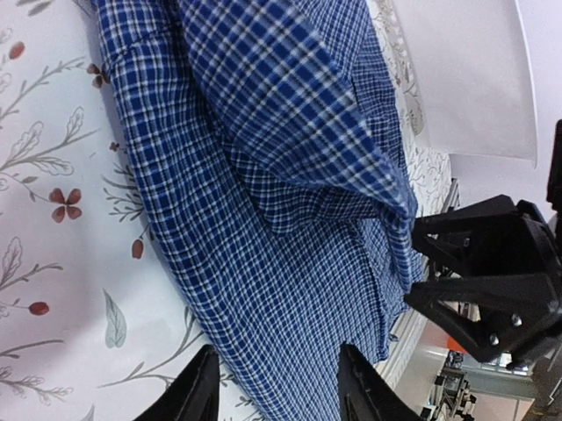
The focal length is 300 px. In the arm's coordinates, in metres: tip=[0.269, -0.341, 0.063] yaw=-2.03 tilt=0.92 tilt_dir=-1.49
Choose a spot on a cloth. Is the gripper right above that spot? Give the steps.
Cloth: at (305, 250)
Spot straight below the gripper: (201, 320)
Gap right in the image ≈ 0.079 m
Gap up in the image ≈ 0.022 m
Image right, in the arm's axes = (cos(yaw), sin(yaw)) = (cos(-2.03), sin(-2.03)) = (-0.443, -0.896)
Image up, in the arm's axes = (-sin(yaw), cos(yaw)) = (0.896, -0.443)
Move = gap right · image right + gap up · image up = 0.079 · (-0.443, -0.896) + 0.022 · (0.896, -0.443) = (-0.015, -0.081) m
New position = tip + move = (0.269, -0.341) + (-0.015, -0.081) = (0.254, -0.422) m
Length of the move = √((-0.015)² + (-0.081)²) = 0.082 m
Lined up (within 0.02 m)? 0.082 ≥ 0.02, so no
